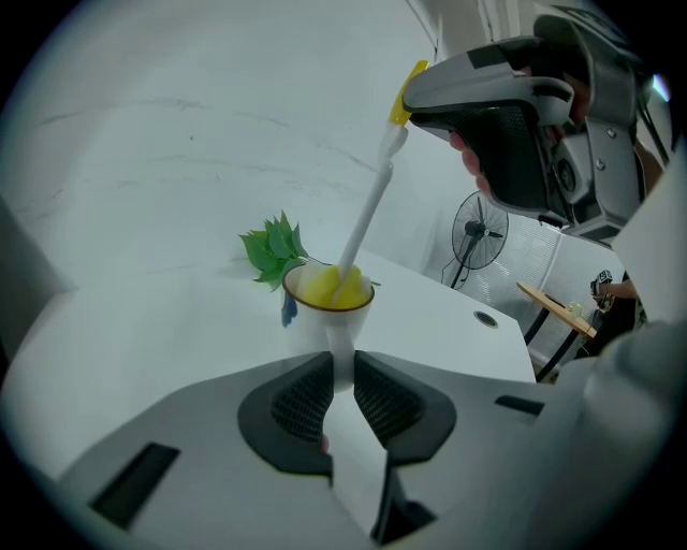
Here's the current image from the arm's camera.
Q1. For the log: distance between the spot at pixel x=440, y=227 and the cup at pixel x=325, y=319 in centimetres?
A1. about 211.9 cm

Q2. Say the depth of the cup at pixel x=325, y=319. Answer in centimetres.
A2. about 11.5 cm

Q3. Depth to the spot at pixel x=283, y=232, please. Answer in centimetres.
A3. about 32.2 cm

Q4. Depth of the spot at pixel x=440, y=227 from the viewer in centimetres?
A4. about 176.1 cm

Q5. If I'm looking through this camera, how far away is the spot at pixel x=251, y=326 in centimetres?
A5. about 20.3 cm

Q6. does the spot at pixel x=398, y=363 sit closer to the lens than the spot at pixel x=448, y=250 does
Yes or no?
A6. yes

